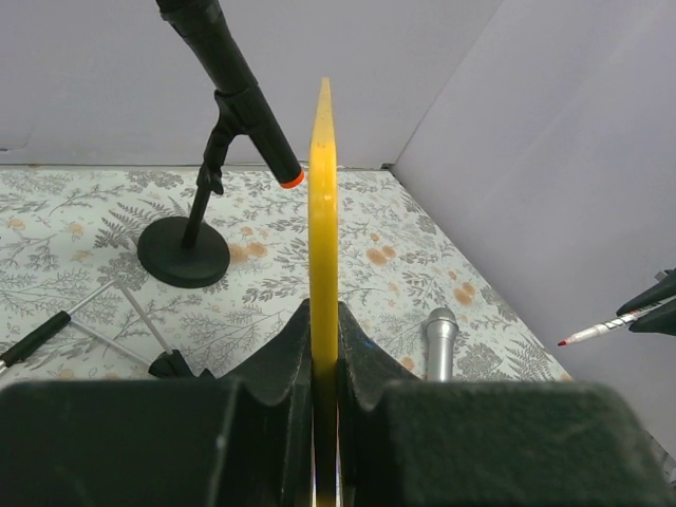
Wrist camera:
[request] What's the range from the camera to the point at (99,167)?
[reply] The camera is 598 millimetres from the point at (99,167).
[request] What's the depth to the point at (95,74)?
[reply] 516 millimetres or so.
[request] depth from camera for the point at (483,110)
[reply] Its depth is about 850 millimetres.
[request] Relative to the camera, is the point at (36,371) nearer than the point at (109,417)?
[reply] no
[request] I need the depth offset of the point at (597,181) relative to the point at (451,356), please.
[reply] My estimate is 126 millimetres.
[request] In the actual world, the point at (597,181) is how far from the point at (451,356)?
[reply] Estimated: 419 millimetres.
